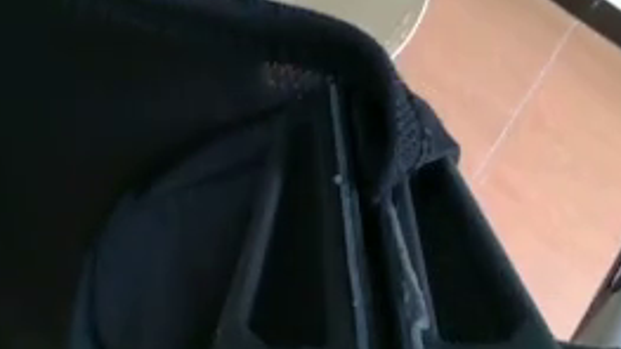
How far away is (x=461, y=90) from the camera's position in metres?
1.41

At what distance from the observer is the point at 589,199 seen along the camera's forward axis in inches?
54.33

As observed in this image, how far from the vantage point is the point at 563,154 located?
1.40 m

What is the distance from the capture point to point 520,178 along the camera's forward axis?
54.06 inches

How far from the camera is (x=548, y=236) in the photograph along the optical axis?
1.34 metres

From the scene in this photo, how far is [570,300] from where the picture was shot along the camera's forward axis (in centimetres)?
130.8

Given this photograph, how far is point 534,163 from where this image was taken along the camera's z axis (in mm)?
1387
